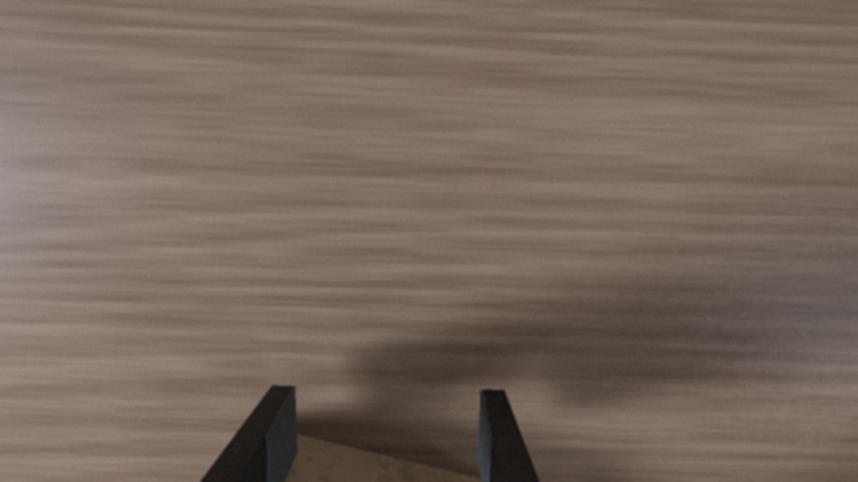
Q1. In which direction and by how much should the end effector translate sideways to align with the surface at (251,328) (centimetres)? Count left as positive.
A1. 3.6

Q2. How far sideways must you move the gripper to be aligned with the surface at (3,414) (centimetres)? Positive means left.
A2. 10.7

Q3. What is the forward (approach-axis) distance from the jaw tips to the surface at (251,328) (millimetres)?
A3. 9

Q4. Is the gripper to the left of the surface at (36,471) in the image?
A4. No.

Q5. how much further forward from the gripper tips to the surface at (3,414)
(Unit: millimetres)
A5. 12

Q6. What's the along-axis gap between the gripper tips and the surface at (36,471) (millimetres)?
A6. 15

